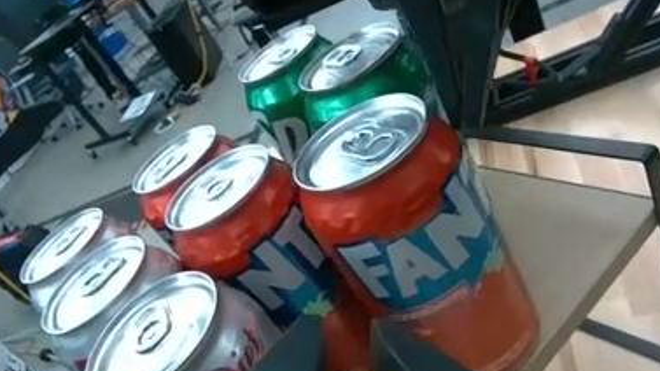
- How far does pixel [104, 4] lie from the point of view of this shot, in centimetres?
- The range from the camera to pixel [104, 4] is 411.5 centimetres.
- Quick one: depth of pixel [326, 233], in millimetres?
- The z-distance from the camera to pixel [326, 233] is 202 millimetres.
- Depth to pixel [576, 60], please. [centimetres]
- Relative to the camera, pixel [576, 60] sits at a depth of 62.1 centimetres.
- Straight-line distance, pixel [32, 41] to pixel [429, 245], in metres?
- The Euclidean distance from pixel [32, 41] to pixel [429, 245] measures 4.462 metres.
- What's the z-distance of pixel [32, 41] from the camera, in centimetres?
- The depth of pixel [32, 41] is 397.6 centimetres.
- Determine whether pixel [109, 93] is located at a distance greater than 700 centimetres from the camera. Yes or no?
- No
